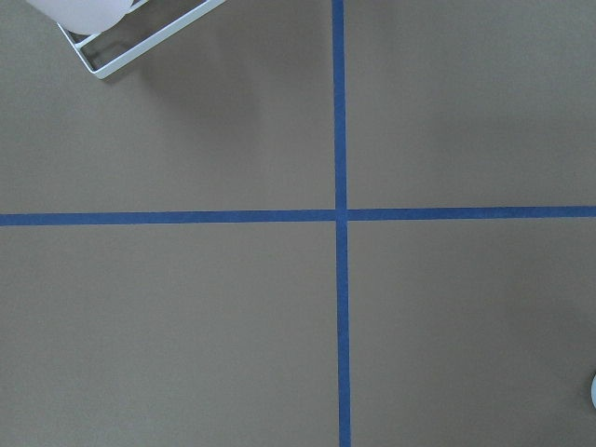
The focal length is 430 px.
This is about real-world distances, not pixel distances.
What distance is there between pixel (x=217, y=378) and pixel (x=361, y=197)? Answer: 199 millimetres
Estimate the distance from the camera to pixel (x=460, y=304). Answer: 376 millimetres
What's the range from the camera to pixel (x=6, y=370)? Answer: 371 millimetres
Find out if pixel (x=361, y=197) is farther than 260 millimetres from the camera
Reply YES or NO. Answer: YES
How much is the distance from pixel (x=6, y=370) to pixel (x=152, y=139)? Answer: 235 millimetres
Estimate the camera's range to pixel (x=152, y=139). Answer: 372 millimetres
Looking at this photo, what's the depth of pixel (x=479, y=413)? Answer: 376 millimetres
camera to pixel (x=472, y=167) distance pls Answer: 376 millimetres
